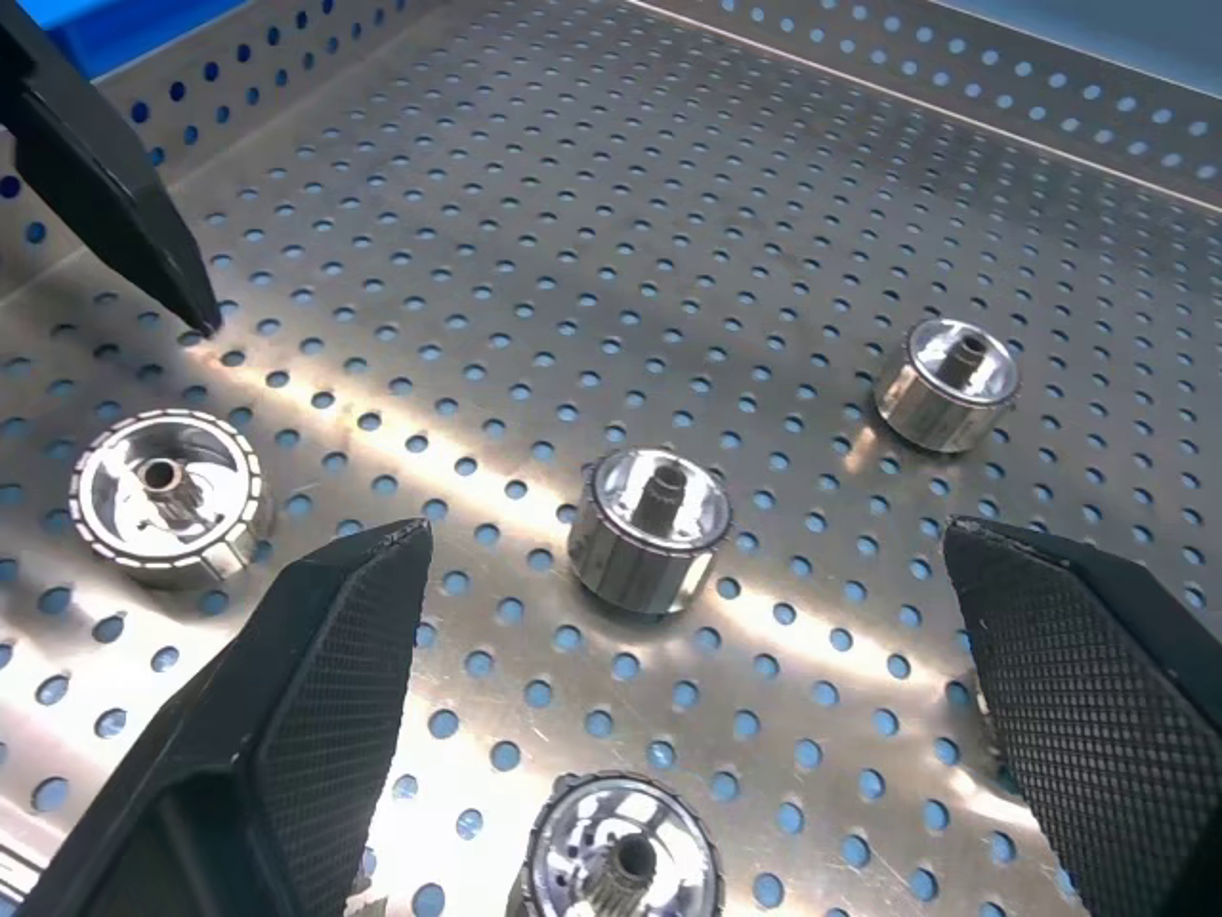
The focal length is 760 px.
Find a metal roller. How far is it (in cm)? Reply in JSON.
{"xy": [652, 526], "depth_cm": 17.7}
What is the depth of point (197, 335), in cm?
23.1
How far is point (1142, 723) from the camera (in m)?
0.07
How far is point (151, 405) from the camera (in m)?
0.21
